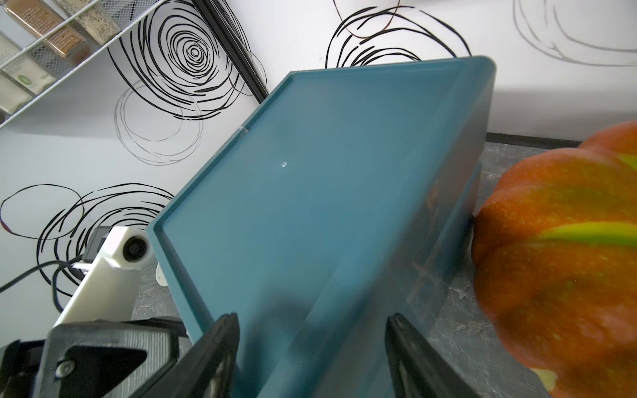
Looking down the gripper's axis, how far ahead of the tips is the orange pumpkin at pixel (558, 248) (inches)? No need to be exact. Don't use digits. two inches
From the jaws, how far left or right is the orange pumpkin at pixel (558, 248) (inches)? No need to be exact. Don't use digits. six inches to the right
